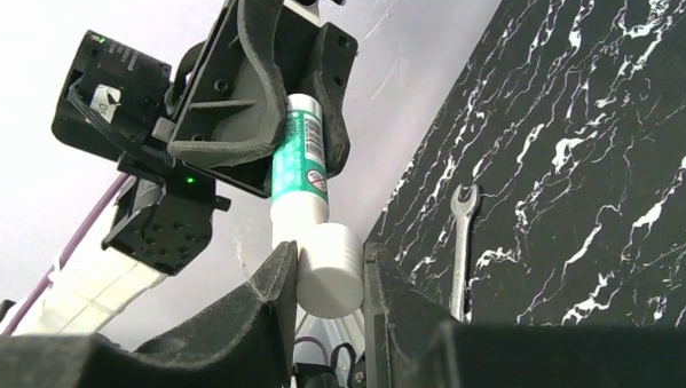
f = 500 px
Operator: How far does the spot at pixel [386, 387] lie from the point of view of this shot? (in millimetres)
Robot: 75 millimetres.
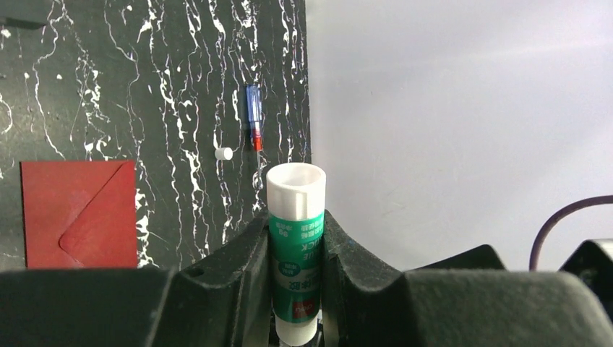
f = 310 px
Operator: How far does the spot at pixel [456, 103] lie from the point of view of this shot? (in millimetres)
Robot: 666 millimetres.
